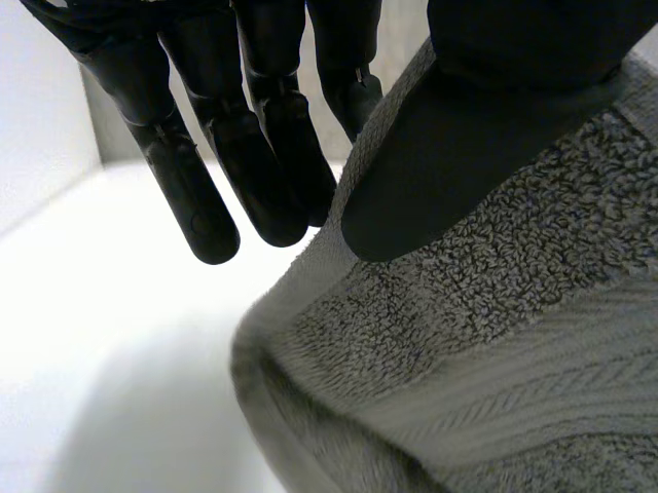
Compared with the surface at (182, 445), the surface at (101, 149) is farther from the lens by 39.4cm.
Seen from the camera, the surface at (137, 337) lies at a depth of 30.1cm.
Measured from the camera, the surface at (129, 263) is 37.6cm away.
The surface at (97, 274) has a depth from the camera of 35.9cm.
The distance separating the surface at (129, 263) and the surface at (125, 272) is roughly 1.5cm.
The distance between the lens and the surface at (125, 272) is 36.3cm.
